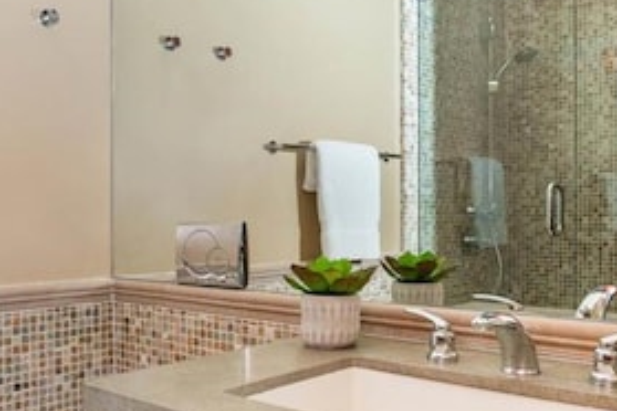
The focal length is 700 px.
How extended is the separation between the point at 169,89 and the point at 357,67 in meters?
0.58

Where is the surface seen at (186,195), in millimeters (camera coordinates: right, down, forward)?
(-353, -27, 1979)

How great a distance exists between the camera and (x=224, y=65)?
6.63 ft

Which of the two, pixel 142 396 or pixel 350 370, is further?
pixel 350 370

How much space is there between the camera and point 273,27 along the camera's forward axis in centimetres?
199

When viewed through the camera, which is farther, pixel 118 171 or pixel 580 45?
pixel 118 171

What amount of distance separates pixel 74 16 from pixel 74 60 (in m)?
0.12

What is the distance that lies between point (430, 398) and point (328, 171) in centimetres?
75

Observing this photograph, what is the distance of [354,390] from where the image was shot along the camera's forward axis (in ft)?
4.09

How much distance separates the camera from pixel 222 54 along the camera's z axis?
6.65 ft

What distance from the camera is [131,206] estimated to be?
2.01m

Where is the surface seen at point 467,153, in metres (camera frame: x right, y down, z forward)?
(0.32, -0.11, 1.51)

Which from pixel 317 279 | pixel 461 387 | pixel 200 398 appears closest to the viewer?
pixel 200 398

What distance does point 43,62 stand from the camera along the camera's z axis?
1828 mm

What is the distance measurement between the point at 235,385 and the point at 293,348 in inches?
11.8

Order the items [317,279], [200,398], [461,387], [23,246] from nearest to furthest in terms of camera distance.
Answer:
[200,398] → [461,387] → [317,279] → [23,246]

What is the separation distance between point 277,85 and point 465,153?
24.8 inches

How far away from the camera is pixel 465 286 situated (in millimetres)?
1467

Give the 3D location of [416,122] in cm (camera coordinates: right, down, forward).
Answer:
(24, -19, 164)

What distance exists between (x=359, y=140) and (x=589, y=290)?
0.66 meters

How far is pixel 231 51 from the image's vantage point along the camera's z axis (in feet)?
6.63

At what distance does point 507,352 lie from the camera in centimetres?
116
